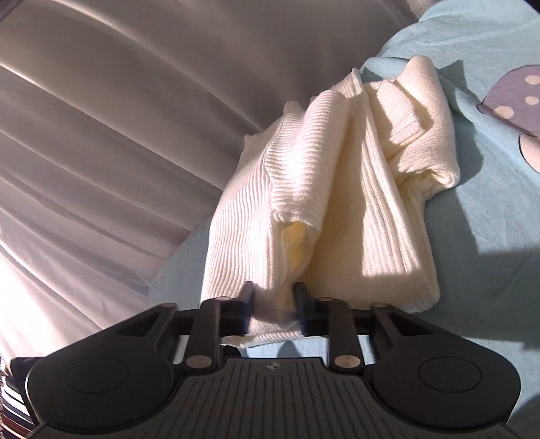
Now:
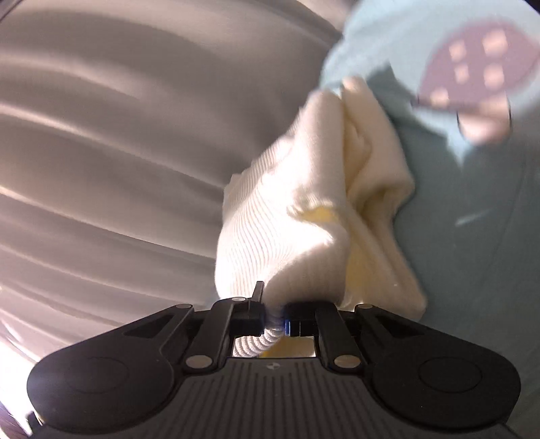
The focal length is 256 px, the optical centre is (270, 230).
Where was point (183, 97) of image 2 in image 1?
[237, 21]
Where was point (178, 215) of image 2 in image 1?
[194, 135]
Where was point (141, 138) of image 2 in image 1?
[181, 50]
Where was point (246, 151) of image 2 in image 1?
[286, 93]
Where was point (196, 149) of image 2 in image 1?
[233, 74]
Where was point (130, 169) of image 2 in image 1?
[160, 77]
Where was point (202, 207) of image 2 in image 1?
[221, 133]
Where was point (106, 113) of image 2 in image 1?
[152, 17]
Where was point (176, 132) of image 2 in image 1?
[219, 52]
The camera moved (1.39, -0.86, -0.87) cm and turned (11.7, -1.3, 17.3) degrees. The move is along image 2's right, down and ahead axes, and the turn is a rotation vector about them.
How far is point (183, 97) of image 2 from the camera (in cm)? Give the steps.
Match in image 1: (237, 21)
Lens distortion: too large to triangulate
Estimated depth ≈ 32.5 cm
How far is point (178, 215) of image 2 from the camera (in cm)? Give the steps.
Match in image 1: (194, 135)
Lens distortion: too large to triangulate
Estimated depth ≈ 42.8 cm
